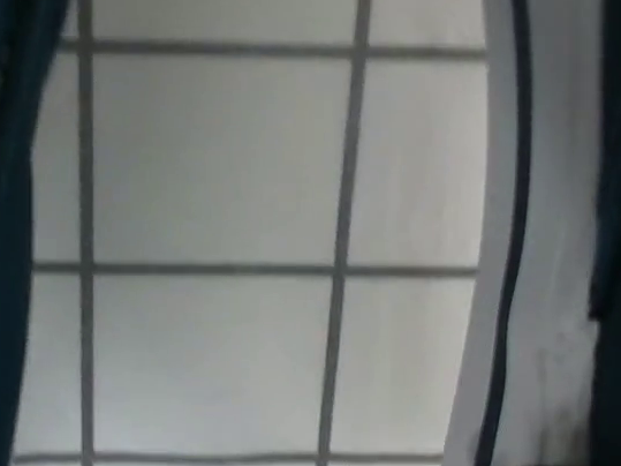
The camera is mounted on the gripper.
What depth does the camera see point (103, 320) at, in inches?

7.6 in

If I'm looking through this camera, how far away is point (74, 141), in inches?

7.2 in

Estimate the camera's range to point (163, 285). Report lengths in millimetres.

193 mm

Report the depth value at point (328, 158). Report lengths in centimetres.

18.9 cm

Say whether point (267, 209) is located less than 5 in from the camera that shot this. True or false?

false

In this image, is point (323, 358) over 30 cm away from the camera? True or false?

false

